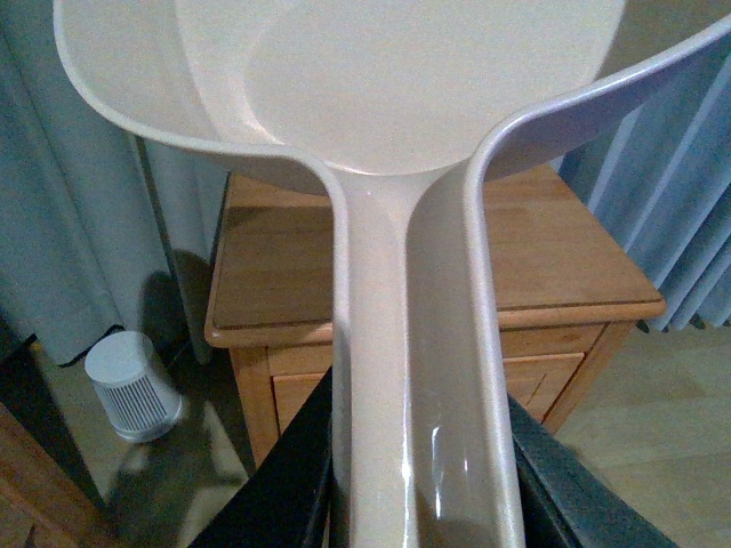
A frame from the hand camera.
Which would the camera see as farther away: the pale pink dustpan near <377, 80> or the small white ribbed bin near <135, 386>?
small white ribbed bin
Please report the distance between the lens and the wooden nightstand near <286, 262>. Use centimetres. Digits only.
50.0
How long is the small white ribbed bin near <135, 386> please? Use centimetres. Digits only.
20.6
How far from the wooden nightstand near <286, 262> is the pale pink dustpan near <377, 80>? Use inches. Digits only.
13.6
